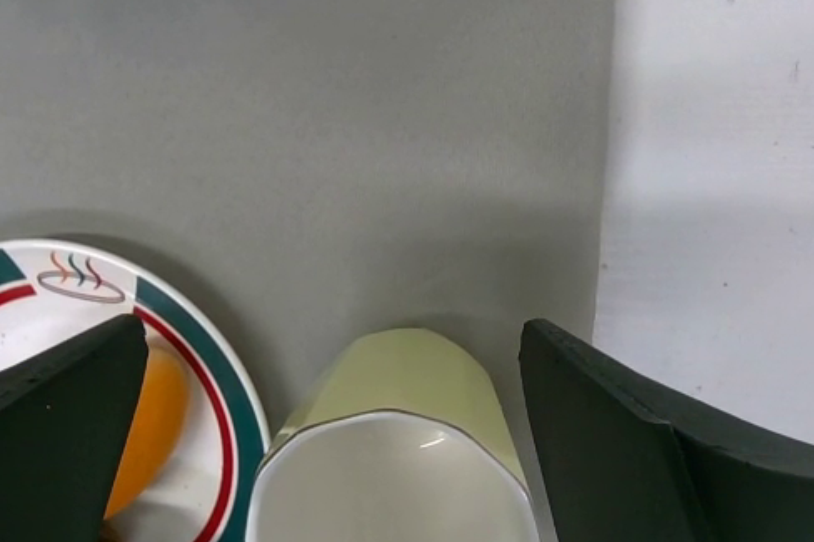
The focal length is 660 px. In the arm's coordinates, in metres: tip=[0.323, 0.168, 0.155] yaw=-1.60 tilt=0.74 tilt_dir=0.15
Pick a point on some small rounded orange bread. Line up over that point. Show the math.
Small rounded orange bread: at (157, 427)
Going straight down, the gripper lands at: (392, 248)
Gap right in the image ≈ -0.094 m
Gap up in the image ≈ -0.074 m
Image right, in the arm's axes = (cos(yaw), sin(yaw)) = (cos(-1.60), sin(-1.60)) = (-0.029, -1.000)
Image up, in the arm's axes = (-sin(yaw), cos(yaw)) = (1.000, -0.029)
Move = gap right × image right + gap up × image up = -0.094 × (-0.029, -1.000) + (-0.074) × (1.000, -0.029) = (-0.071, 0.096) m
New position = tip + move = (0.323, 0.168) + (-0.071, 0.096) = (0.252, 0.264) m
Distance to move = √((-0.071)² + 0.096²) = 0.119 m
Already lined up (within 0.02 m)? 0.119 ≥ 0.02, so no
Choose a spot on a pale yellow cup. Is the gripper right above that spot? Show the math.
Pale yellow cup: at (394, 541)
Going straight down, the gripper lands at: (392, 248)
Gap right in the image ≈ 0.010 m
Gap up in the image ≈ -0.090 m
Image right, in the arm's axes = (cos(yaw), sin(yaw)) = (cos(-1.60), sin(-1.60)) = (-0.029, -1.000)
Image up, in the arm's axes = (-sin(yaw), cos(yaw)) = (1.000, -0.029)
Move = gap right × image right + gap up × image up = 0.010 × (-0.029, -1.000) + (-0.090) × (1.000, -0.029) = (-0.090, -0.007) m
New position = tip + move = (0.323, 0.168) + (-0.090, -0.007) = (0.233, 0.161) m
Distance to move = √((-0.090)² + (-0.007)²) = 0.090 m
Lined up (within 0.02 m)? 0.090 ≥ 0.02, so no
